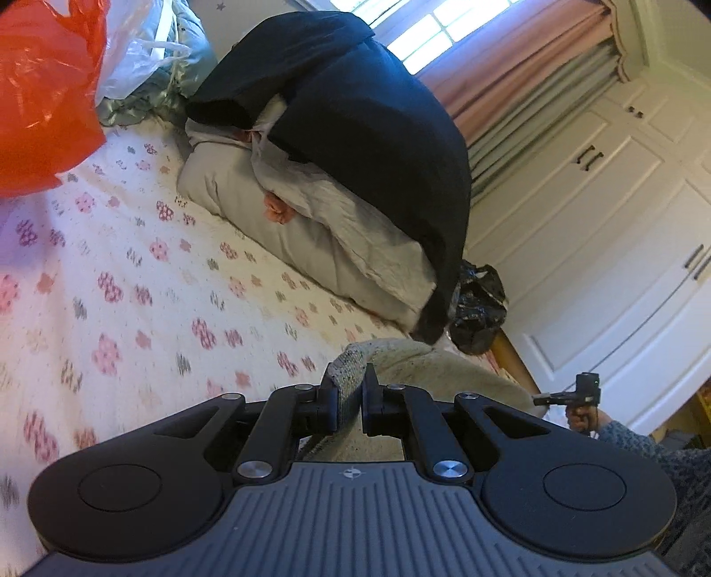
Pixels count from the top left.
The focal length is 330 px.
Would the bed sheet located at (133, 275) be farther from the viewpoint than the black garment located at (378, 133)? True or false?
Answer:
false
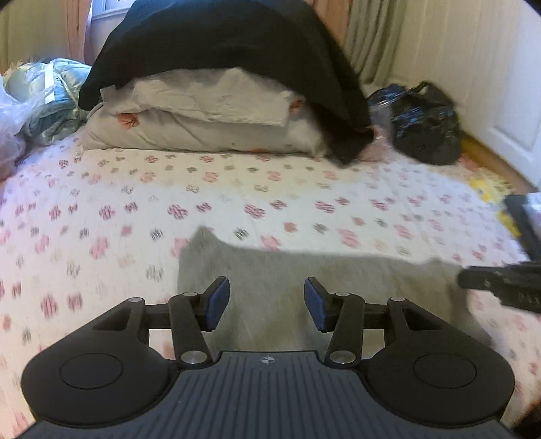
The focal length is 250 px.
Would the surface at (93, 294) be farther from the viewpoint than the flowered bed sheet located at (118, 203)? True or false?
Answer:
false
